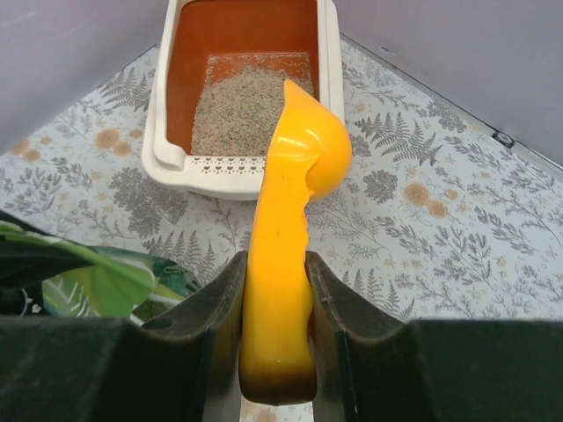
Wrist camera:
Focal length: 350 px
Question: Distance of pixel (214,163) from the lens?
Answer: Roughly 0.478 meters.

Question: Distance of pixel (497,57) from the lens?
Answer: Roughly 0.540 meters.

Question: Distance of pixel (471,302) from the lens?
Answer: Roughly 0.502 meters.

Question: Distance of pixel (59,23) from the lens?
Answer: Roughly 0.608 meters.

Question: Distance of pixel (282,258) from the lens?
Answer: Roughly 0.128 meters.

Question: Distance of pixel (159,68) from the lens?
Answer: Roughly 0.468 meters.

